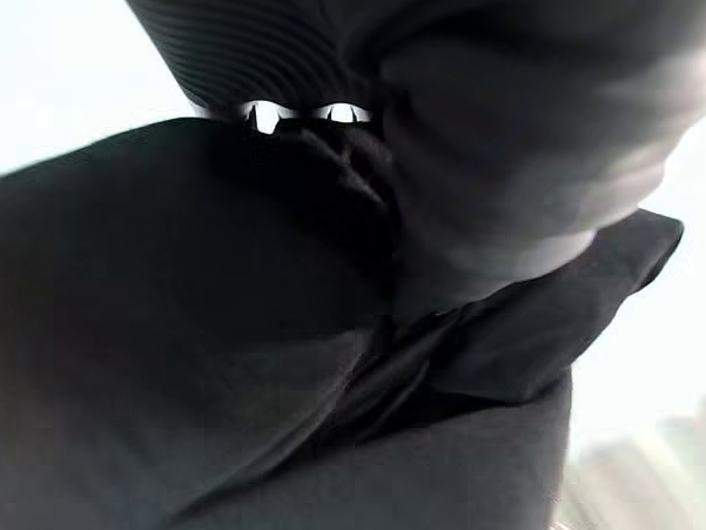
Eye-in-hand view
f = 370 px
Query: If I'm looking through this camera, how far away is the spot at pixel (275, 93)?
(A) 9 cm (B) 15 cm
Result: A
Query: The spot at pixel (275, 93) and the spot at pixel (321, 94): distance?
(A) 1 cm (B) 3 cm
Result: A
Query: Tell me the distance from the viewpoint to the spot at pixel (506, 93).
(A) 8 cm (B) 5 cm
Result: B
Query: Say which is nearer to the lens: the spot at pixel (584, 175) or the spot at pixel (232, 362).
(A) the spot at pixel (584, 175) (B) the spot at pixel (232, 362)
Result: A
Query: Identify whichever of the spot at pixel (519, 174) and the spot at pixel (321, 94) lies farther from the camera.
(A) the spot at pixel (321, 94) (B) the spot at pixel (519, 174)
Result: A
